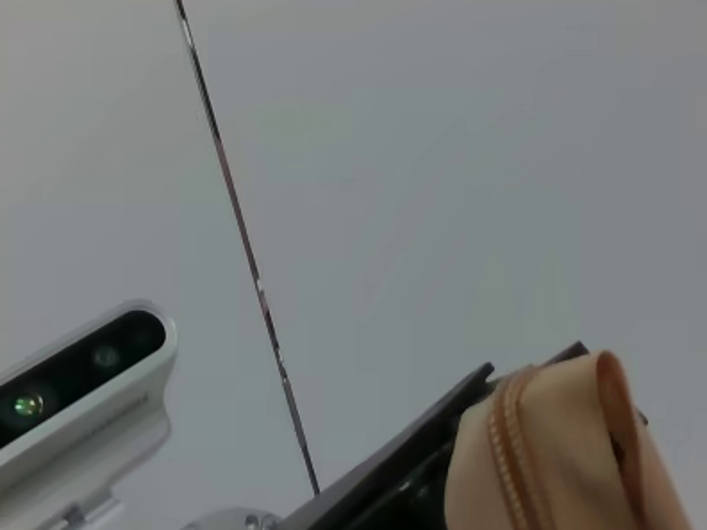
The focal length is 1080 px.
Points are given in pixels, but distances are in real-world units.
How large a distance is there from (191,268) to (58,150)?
10.1 centimetres

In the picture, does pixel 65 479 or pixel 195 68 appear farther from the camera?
pixel 195 68

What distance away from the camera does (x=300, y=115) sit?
0.630 meters

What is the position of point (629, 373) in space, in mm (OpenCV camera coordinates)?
(172, 68, 673)

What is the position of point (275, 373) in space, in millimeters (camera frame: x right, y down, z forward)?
(-48, 67, 660)

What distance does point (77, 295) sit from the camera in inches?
25.29

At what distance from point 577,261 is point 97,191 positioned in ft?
0.949

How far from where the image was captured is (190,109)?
626 mm

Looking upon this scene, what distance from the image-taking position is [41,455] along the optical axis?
0.945 ft

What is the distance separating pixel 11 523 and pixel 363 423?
39.3 cm

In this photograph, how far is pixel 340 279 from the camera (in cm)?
65.1

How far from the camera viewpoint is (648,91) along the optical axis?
64.1 centimetres

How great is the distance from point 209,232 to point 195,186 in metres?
0.029

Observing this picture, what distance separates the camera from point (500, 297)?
2.163 feet

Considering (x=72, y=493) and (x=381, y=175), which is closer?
(x=72, y=493)

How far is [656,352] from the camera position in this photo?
0.672 meters

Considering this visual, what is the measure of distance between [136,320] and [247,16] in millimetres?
352

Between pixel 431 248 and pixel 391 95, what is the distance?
0.310 ft

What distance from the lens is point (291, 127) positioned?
631 millimetres

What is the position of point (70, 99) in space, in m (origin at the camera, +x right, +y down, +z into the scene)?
(-0.161, -0.094, 0.620)

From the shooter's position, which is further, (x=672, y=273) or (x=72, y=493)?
(x=672, y=273)
